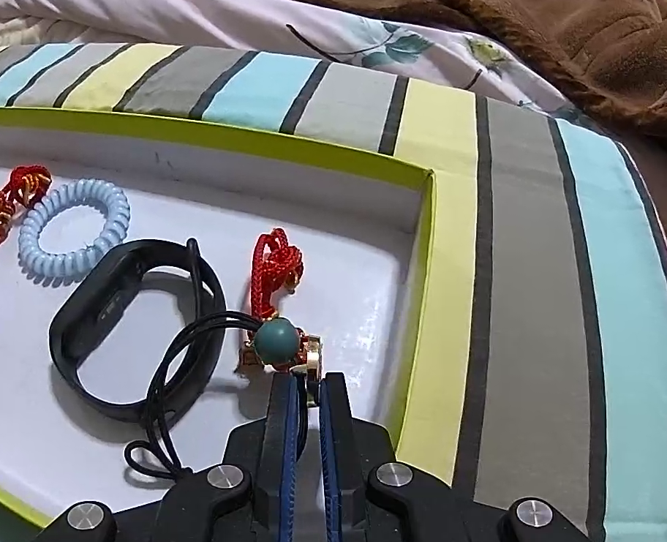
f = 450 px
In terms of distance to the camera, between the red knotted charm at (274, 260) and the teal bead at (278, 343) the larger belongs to the red knotted charm.
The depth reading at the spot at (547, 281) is eighteen centimetres.
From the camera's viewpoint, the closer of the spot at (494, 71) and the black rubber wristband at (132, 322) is the black rubber wristband at (132, 322).
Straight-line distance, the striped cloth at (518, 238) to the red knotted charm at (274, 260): eleven centimetres.
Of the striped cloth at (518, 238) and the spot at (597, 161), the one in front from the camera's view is the striped cloth at (518, 238).
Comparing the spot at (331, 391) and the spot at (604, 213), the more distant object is the spot at (604, 213).
